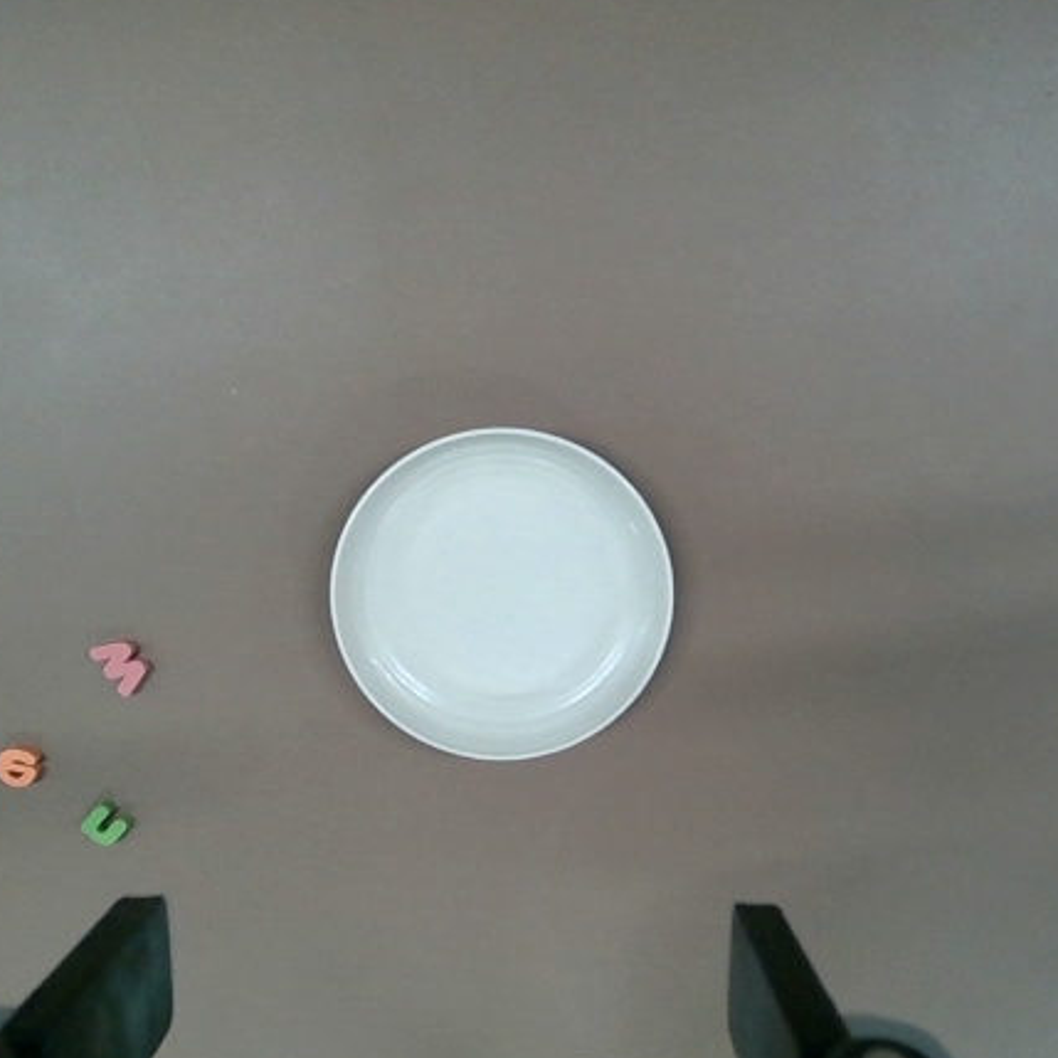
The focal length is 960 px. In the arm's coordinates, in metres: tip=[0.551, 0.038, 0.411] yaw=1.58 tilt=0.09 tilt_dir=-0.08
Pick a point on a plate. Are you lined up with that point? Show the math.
Plate: pixel (501, 580)
Going straight down, the gripper lands at: (501, 540)
Error right in the image: about 0.000 m
Error up in the image: about -0.024 m
Image right, in the arm's axes = (cos(yaw), sin(yaw)) = (cos(1.58), sin(1.58)) = (-0.009, 1.000)
Image up, in the arm's axes = (-sin(yaw), cos(yaw)) = (-1.000, -0.009)
Move = error right * image right + error up * image up = 0.000 * (-0.009, 1.000) + (-0.024) * (-1.000, -0.009) = (0.024, 0.000) m
Goal = tip + move = (0.551, 0.038) + (0.024, 0.000) = (0.575, 0.038) m
Distance to move = sqrt(0.024^2 + 0.000^2) = 0.024 m
Lined up (within 0.02 m)? 0.024 >= 0.02, so no
